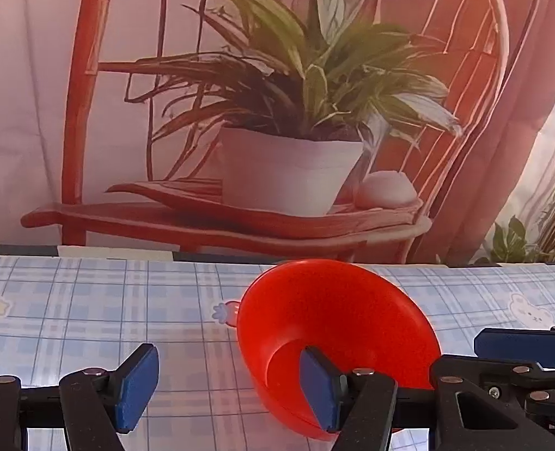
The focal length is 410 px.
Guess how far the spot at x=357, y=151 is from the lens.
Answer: 39.0 cm
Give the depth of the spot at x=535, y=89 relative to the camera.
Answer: 39.1 cm
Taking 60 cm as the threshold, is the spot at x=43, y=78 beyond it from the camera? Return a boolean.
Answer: False
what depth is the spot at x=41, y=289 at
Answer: 24.0 cm
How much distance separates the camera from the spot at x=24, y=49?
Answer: 24.8 cm
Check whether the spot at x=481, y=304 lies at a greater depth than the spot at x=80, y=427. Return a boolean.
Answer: True
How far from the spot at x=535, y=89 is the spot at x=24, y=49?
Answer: 51.6 cm
